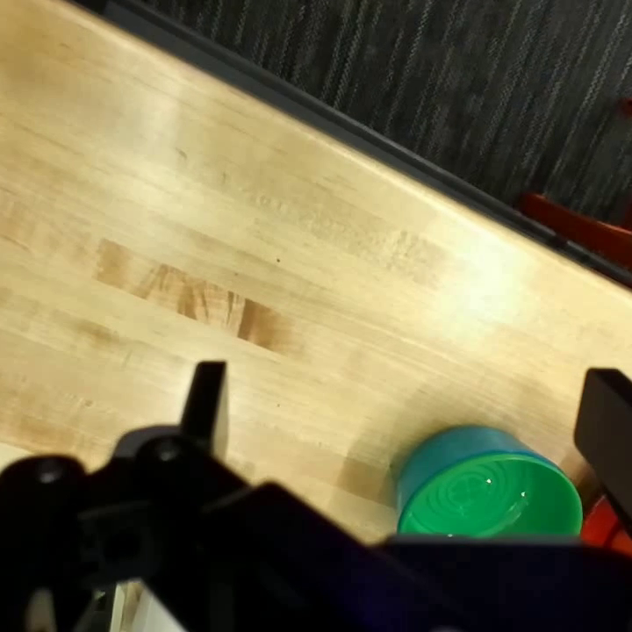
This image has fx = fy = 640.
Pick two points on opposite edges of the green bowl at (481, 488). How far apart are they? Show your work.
Actual size ≈ 10.9 cm
Edge pixels: (398, 481), (570, 481)
Apparent size = 570 − 398 = 172 px
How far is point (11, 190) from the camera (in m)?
0.355
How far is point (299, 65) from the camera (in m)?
1.225
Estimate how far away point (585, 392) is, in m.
0.158
